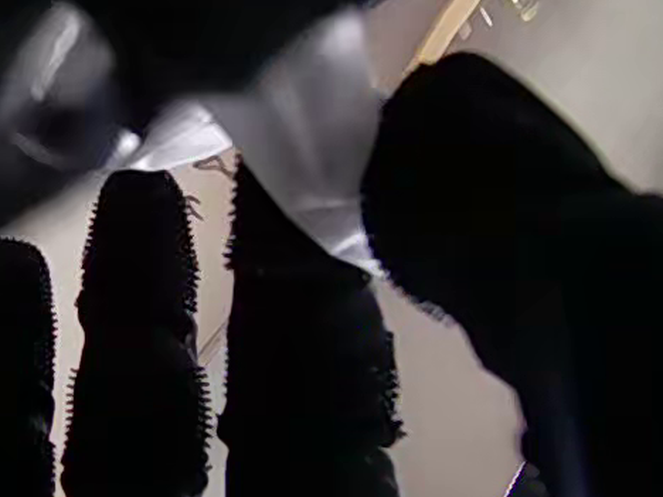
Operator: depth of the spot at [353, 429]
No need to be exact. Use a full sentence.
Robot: The z-distance from the camera to the spot at [353, 429] is 10 centimeters.
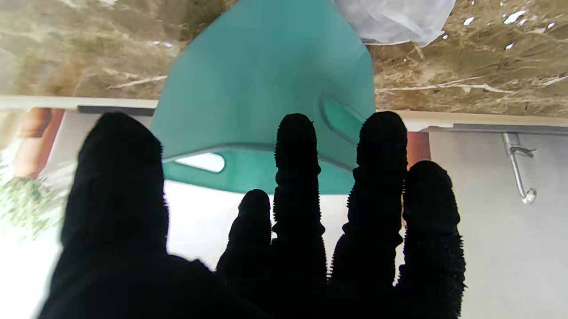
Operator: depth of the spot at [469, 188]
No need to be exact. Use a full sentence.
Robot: The z-distance from the camera to the spot at [469, 188] is 40 centimeters.
